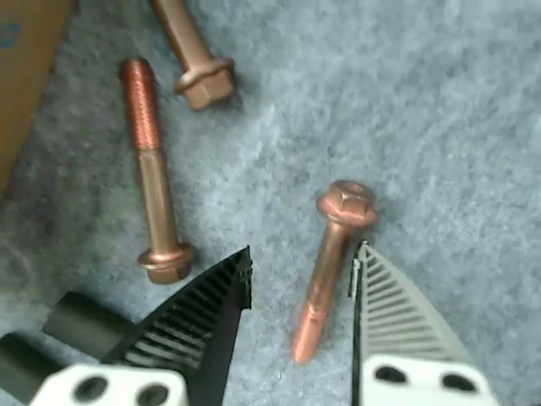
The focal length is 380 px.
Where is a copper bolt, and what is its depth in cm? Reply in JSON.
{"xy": [167, 260], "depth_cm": 13.4}
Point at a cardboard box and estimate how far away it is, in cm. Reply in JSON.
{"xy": [32, 24], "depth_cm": 10.6}
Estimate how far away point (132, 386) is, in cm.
7.2
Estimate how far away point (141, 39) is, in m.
0.123
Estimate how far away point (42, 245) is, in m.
0.152
